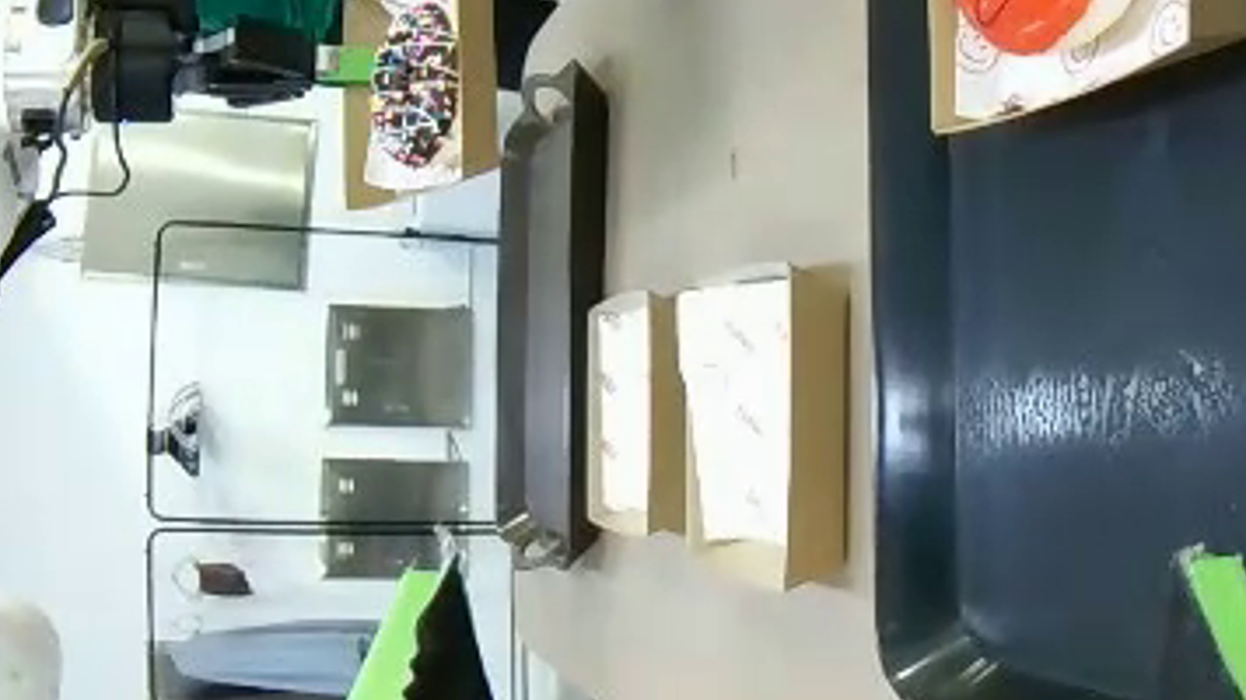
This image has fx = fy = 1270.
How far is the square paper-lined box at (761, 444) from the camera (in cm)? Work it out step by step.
Physical size ≈ 14.9 cm
Edge pixels: (761, 267), (761, 586)
Size in the image = 586 - 267 = 319 px
Distance = focal length × physical size / size in the image = 1270 × 14.9 / 319 = 59.3 cm
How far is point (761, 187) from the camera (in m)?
0.652
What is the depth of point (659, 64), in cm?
81.9
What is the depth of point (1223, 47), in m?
0.339
